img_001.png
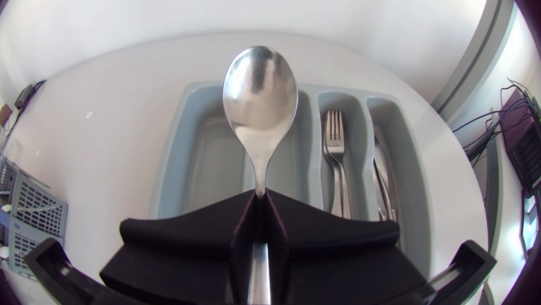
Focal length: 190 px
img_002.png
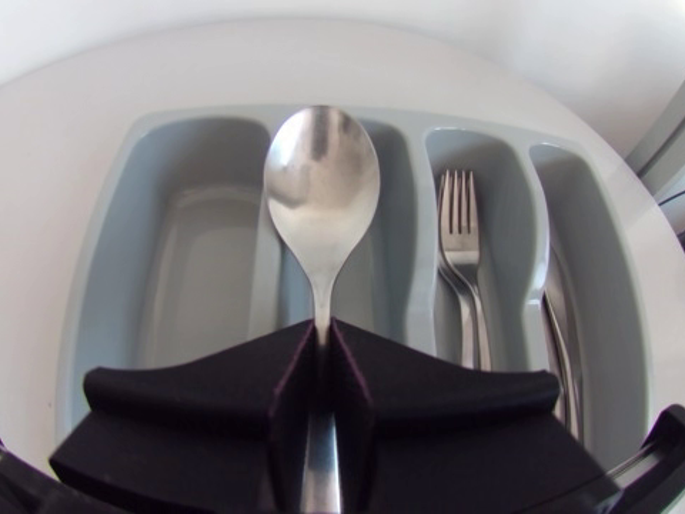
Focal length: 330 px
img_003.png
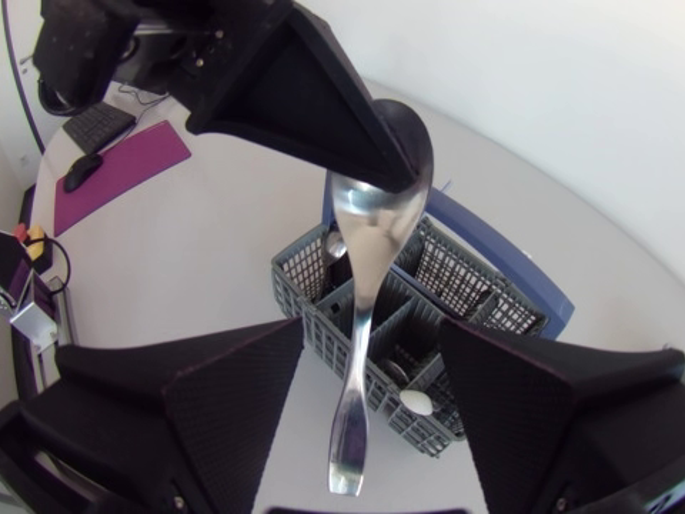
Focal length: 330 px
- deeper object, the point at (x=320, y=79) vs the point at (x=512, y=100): point at (x=512, y=100)
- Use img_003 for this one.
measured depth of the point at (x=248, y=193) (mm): 524
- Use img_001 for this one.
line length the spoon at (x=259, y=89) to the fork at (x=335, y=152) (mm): 160
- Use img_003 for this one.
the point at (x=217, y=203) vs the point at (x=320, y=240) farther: point at (x=217, y=203)
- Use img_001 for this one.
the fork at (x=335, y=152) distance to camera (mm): 223
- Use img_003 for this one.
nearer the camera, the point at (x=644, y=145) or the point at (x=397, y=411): point at (x=397, y=411)
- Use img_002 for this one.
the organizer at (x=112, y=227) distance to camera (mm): 123
